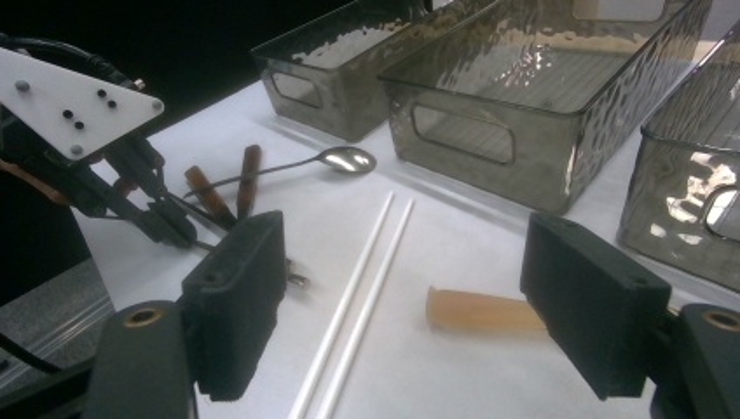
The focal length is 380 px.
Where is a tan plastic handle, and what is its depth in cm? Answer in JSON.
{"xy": [458, 309], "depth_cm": 19.9}
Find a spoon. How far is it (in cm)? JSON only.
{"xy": [348, 159], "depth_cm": 34.3}
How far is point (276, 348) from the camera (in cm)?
22.1
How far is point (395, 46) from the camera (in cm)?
36.1
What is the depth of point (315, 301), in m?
0.241
